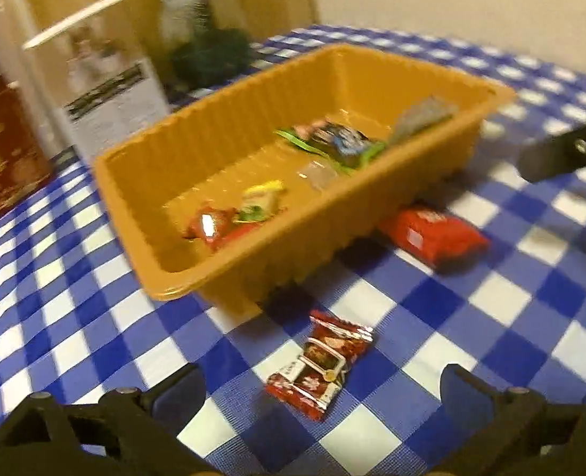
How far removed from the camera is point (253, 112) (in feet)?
1.160

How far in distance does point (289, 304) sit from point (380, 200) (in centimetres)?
8.2

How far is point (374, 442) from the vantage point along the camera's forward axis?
157mm

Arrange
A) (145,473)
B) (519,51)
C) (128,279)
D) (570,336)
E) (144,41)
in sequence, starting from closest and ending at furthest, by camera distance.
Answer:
(145,473) < (570,336) < (128,279) < (519,51) < (144,41)

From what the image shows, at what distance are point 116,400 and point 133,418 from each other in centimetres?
1.1

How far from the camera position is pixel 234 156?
0.358 m

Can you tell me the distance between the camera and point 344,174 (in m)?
0.305

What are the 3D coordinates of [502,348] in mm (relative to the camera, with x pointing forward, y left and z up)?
(173, -104, -54)

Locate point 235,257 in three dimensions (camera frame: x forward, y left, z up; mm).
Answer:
(172, 25, -8)

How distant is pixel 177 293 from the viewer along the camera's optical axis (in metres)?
0.163

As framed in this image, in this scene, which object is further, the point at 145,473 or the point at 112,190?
the point at 112,190

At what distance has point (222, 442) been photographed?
0.563ft

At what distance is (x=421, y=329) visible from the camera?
0.638 ft

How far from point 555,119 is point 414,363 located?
0.998ft

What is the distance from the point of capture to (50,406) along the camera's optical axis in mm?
77

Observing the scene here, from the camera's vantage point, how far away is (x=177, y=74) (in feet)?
1.832

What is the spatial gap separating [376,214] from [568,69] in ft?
1.371

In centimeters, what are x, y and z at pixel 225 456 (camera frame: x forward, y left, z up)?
(16.6, 3.4, -10.2)

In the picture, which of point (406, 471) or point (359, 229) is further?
point (359, 229)

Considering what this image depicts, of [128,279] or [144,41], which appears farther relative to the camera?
[144,41]

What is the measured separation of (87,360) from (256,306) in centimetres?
12.0

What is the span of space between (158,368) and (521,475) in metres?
0.203

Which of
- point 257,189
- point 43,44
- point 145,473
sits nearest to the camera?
point 145,473
